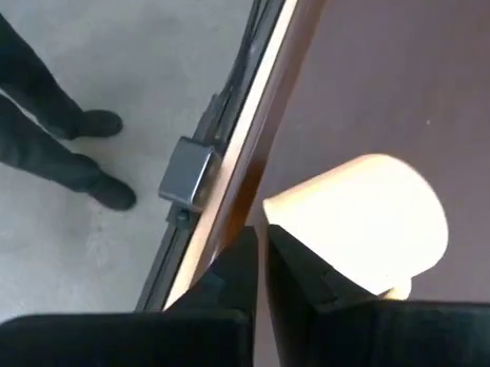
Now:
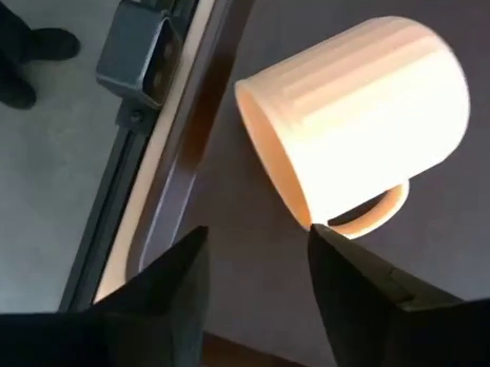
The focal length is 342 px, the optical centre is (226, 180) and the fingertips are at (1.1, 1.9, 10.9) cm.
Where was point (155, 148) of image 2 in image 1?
[199, 238]
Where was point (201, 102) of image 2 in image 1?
[237, 204]
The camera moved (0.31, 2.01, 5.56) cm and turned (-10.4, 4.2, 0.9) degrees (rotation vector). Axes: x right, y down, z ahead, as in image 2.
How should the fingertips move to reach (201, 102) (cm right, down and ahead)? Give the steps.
Same point in image 1: (237, 204)
Lens distortion: small
Corrected for the turn = (237, 204) rotated by (10.4, -4.2, -0.9) degrees = (212, 142)
Shift in y = 142 - 102 = 40 px
Pixels from centre = 142 - 180 = -38 px
Depth = (focal length * move down - pixels from centre * move ahead) / shift = (342 * 2.01 - (-38) * 5.56) / 40 = (687.42 - (-211.28)) / 40 = 898.7 / 40 = 22.5 cm
Right of the camera = (x - centre x) * depth / focal length = (201 - 226) * 22.5 / 342 = -1.6 cm
Down from the camera = (y - centre y) * depth / focal length = (102 - 180) * 22.5 / 342 = -5.1 cm
Offset = (right, down, depth) - fingertips = (-1.6, -5.1, 22.5) - (1.1, 1.9, 10.9) = (-2.7, -7.0, 11.6) cm
Between the fingers? no
